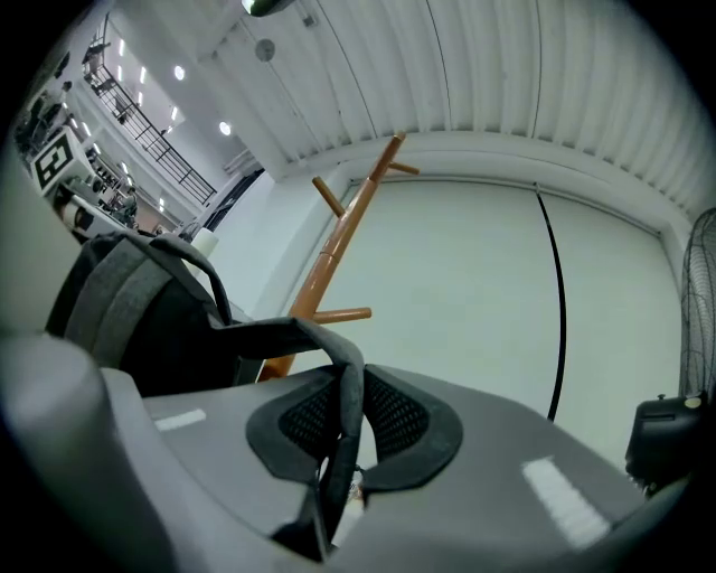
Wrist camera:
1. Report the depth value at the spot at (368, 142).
142.3 cm
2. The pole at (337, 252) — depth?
23.7 cm
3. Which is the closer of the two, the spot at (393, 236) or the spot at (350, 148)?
The spot at (393, 236)
